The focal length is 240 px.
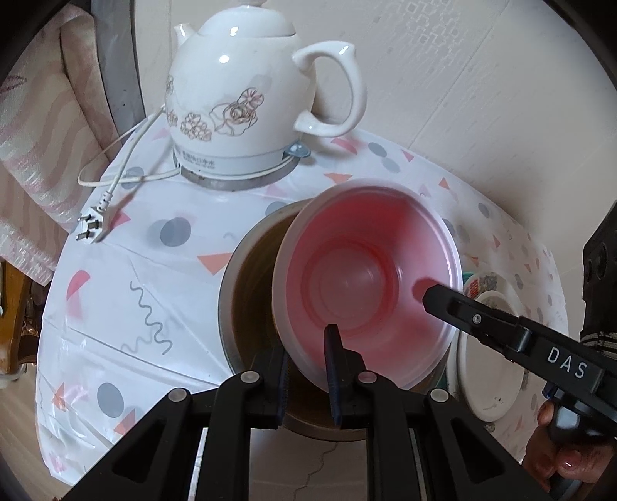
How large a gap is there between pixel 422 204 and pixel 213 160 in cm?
17.8

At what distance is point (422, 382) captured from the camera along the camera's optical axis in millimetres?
147

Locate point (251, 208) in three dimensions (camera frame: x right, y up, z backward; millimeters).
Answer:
(-54, 58, -221)

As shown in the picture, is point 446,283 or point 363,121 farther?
point 363,121

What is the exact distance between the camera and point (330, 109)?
29.3 centimetres

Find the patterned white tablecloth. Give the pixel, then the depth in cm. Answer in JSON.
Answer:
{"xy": [128, 277], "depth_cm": 16.8}

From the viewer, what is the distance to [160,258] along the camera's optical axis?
0.597ft

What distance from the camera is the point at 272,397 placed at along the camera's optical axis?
0.07 m

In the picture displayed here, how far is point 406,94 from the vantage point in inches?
9.68

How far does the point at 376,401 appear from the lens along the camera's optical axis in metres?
0.07

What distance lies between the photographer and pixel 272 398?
2.85 inches

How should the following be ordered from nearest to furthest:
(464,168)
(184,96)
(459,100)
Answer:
(184,96), (459,100), (464,168)

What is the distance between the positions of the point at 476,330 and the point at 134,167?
347 millimetres

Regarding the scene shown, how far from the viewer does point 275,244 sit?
6.56 inches

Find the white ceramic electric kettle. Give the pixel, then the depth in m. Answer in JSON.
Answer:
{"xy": [247, 96], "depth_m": 0.136}

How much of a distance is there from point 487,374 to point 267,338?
0.26 meters

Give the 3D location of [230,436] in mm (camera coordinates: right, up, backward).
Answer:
(-21, -47, -51)

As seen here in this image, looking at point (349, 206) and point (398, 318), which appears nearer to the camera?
point (349, 206)

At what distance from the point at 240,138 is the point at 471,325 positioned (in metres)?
0.21

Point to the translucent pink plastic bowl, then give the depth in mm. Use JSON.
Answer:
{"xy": [370, 285], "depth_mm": 170}
